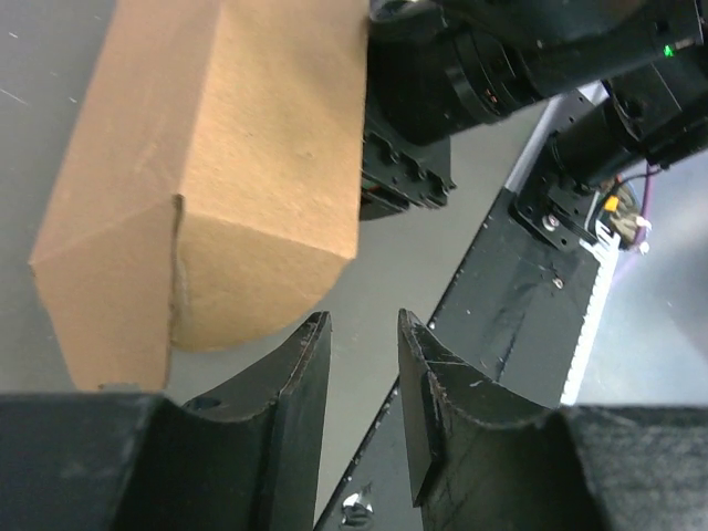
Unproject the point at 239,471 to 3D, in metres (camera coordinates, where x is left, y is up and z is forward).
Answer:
(0.015, -0.026, 0.054)

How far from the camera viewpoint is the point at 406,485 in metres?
0.25

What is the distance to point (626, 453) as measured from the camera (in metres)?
0.03

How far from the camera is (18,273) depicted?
207 mm

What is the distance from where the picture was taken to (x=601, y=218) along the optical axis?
40.7 centimetres

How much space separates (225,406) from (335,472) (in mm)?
192

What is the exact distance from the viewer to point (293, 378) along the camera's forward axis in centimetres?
8.7

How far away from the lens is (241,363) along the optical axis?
0.24 metres

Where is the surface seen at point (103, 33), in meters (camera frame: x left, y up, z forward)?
(0.158, 0.144, 0.264)

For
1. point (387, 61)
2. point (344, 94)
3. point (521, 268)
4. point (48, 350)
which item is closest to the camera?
point (344, 94)

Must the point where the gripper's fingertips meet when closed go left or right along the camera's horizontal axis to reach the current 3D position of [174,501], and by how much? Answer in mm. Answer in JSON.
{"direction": "left", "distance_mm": 17}

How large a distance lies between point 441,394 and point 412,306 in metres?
0.22

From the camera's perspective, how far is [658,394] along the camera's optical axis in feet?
1.20

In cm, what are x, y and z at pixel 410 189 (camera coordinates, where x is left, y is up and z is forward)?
(-2.3, 3.4, 19.4)

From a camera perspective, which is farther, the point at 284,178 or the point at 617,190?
the point at 617,190

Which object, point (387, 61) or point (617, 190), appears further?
point (617, 190)

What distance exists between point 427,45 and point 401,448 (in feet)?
0.70

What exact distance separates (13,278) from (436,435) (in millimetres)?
227

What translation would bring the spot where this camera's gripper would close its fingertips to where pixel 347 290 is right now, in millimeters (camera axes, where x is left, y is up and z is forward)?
(8, 4, 128)

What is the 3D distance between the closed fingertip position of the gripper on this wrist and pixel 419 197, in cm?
7.6

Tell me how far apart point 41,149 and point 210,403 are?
22.9 centimetres

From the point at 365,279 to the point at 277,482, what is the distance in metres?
0.23

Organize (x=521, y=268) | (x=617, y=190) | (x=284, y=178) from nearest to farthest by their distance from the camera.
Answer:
(x=284, y=178) → (x=521, y=268) → (x=617, y=190)

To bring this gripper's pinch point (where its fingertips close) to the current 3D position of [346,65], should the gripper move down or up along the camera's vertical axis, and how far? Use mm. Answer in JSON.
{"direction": "up", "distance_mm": 89}

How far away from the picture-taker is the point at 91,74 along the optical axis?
252 millimetres

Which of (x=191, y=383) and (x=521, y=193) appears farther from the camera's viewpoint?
(x=521, y=193)

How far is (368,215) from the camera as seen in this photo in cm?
21.7
